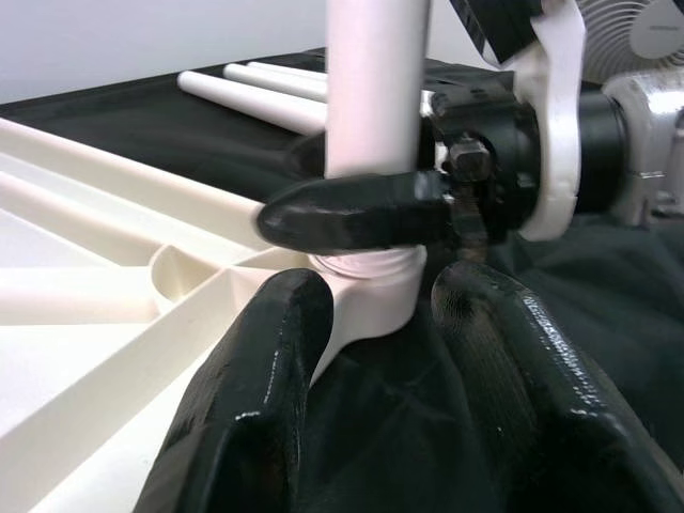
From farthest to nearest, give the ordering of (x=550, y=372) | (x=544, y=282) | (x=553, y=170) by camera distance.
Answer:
(x=544, y=282) → (x=553, y=170) → (x=550, y=372)

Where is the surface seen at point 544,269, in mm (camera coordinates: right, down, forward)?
(121, 10, 266)

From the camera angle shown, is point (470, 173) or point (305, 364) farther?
point (470, 173)

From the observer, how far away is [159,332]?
16.8cm

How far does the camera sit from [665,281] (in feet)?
0.848

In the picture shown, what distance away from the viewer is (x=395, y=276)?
180mm

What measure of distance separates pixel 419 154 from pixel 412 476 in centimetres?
12.4

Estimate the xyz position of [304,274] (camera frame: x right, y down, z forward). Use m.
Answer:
(-0.010, 0.005, 0.098)

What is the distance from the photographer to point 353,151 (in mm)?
158

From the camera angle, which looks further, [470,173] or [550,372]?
[470,173]

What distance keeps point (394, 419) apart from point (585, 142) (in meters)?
0.129

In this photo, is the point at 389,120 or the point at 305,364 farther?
the point at 389,120

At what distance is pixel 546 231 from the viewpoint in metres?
0.164

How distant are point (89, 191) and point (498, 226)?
0.282 meters

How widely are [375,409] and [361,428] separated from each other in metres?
0.011

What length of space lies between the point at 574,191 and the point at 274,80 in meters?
0.403

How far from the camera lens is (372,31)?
0.140 meters

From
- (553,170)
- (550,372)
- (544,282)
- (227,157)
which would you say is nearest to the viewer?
(550,372)

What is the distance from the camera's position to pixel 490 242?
179 millimetres

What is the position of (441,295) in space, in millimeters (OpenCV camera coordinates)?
(21, 9, 97)

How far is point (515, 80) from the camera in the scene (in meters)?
0.154

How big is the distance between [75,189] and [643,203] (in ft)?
1.121

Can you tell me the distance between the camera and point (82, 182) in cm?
31.6
